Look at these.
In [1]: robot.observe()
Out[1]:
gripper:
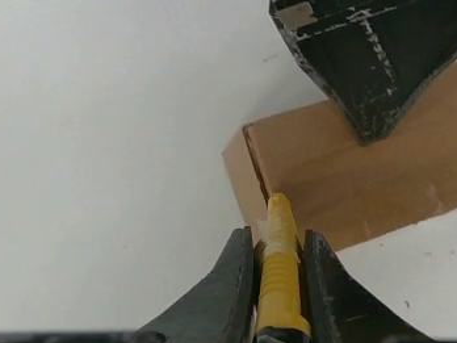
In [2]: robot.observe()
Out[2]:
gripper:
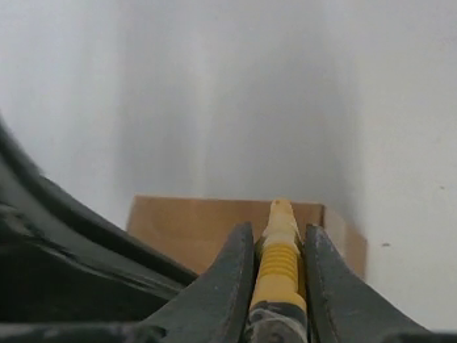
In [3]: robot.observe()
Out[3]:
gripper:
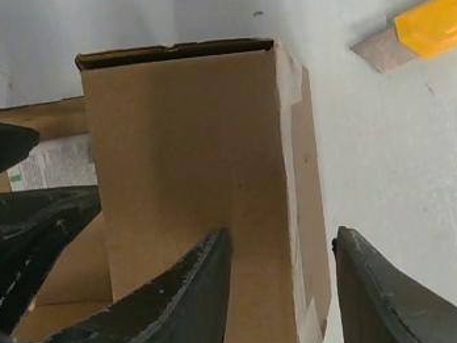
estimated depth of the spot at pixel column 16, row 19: 10.7 inches
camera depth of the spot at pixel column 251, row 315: 6.0 inches
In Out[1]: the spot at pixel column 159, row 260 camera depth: 11.7 inches
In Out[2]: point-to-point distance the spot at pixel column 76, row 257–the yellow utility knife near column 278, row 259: 2.6 inches
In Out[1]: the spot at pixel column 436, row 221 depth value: 12.2 inches
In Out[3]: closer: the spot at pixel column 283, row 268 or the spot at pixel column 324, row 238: the spot at pixel column 283, row 268
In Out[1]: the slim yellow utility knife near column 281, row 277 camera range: 4.1 inches
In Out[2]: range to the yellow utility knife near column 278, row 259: 4.4 inches
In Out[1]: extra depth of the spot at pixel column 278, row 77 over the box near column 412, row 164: 4.1 inches
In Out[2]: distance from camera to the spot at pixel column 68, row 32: 20.0 inches
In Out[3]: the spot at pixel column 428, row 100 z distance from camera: 8.8 inches
